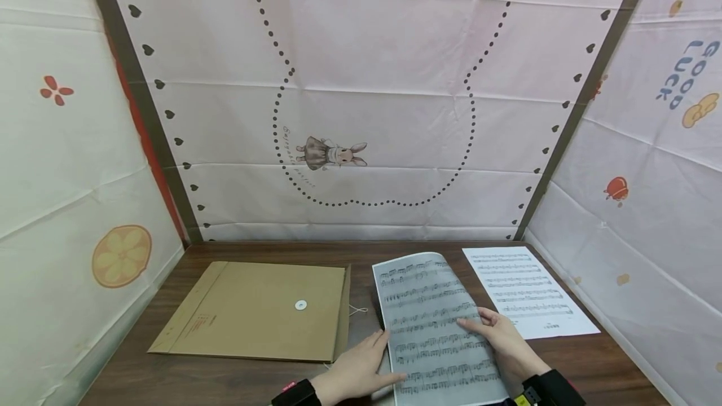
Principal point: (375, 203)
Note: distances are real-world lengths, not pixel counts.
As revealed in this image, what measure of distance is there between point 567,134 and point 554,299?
0.458 m

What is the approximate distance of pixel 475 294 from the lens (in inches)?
26.66

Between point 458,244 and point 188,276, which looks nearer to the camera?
point 188,276

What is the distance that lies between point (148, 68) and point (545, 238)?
1047 millimetres

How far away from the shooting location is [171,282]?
646mm

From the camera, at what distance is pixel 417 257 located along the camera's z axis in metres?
0.601

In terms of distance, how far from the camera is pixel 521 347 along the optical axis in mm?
438

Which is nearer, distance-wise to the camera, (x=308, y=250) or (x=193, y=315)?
(x=193, y=315)

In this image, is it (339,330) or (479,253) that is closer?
(339,330)

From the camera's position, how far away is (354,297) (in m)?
0.660

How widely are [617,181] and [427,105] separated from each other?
17.01 inches

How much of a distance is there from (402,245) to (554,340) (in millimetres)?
427

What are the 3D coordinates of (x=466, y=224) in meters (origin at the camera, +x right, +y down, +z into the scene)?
(0.280, 0.072, 0.847)

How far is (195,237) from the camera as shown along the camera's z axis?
2.520ft

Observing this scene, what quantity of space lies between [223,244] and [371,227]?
1.388ft

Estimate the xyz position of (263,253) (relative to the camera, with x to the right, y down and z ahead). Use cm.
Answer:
(-30.1, 15.0, 74.0)

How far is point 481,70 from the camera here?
0.612m

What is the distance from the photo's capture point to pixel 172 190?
67.5 cm

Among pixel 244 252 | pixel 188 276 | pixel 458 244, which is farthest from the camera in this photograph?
pixel 458 244

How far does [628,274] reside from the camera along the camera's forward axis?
54.1 centimetres

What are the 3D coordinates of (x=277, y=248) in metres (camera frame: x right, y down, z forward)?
(-0.271, 0.139, 0.764)

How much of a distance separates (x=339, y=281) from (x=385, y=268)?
0.138 meters

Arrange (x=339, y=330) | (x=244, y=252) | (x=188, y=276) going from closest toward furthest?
(x=339, y=330) → (x=188, y=276) → (x=244, y=252)
